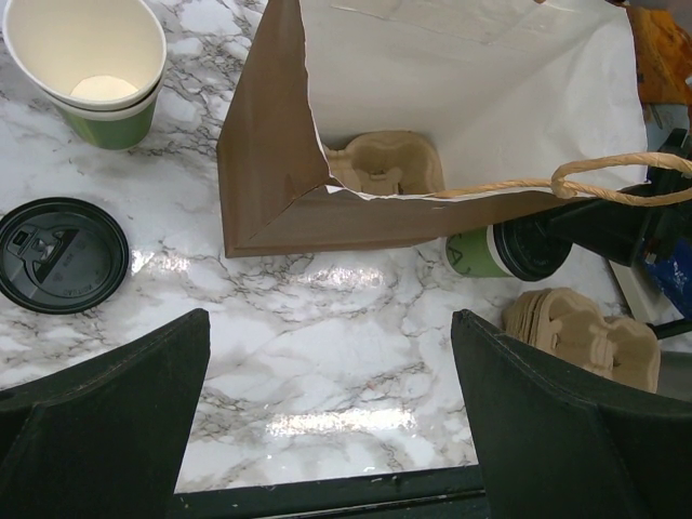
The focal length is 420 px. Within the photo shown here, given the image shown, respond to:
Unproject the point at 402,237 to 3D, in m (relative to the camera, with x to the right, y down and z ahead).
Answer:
(0.049, -0.025, 0.387)

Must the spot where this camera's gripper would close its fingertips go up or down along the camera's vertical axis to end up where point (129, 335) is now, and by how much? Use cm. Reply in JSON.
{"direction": "down", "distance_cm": 4.3}

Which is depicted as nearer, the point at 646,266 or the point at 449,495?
the point at 449,495

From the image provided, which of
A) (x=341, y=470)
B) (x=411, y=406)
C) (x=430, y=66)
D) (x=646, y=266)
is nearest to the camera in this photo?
(x=430, y=66)

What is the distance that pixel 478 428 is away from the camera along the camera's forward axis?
0.396 feet

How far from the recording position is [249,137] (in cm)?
27.4

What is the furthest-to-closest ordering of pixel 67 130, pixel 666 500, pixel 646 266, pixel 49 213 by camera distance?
pixel 646 266 > pixel 67 130 > pixel 49 213 > pixel 666 500

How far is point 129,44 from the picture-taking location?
320 mm

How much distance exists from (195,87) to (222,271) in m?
0.183

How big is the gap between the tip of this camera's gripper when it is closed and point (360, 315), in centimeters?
31.2

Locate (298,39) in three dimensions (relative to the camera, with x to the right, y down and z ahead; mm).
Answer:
(-20, -92, 171)

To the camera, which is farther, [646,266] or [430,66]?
[646,266]

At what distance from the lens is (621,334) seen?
518 millimetres

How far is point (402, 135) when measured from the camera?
423 millimetres

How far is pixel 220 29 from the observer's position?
0.428 meters

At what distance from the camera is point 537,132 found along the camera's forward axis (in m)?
0.318

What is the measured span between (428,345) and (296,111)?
36.4 centimetres

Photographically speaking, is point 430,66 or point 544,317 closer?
point 430,66

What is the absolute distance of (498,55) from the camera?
0.294 m

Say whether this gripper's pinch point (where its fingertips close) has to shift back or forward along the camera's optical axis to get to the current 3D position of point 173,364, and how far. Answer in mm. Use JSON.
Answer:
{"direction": "back", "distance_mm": 33}

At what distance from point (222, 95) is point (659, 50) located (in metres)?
0.705

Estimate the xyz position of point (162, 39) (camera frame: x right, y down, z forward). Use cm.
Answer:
(-12.5, -15.1, 28.1)

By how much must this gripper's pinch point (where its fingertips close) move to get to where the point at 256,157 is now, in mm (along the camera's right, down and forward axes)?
(-50, -84, 110)

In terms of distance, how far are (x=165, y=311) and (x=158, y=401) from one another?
29.7cm

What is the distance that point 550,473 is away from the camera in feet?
0.255

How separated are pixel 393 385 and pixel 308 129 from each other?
1.163 ft

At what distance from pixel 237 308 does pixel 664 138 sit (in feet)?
2.074
